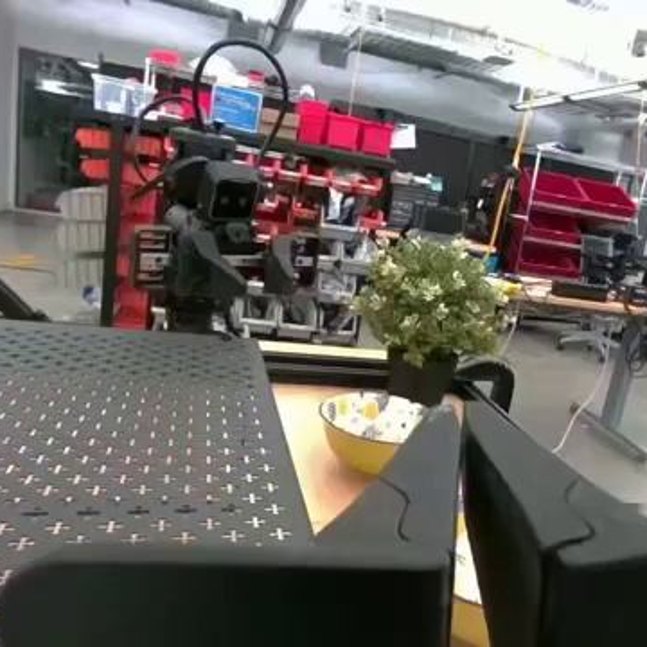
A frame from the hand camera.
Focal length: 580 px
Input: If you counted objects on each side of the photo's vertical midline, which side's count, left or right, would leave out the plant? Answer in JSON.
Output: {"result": "left"}
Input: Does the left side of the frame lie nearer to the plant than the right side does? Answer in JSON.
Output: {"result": "no"}
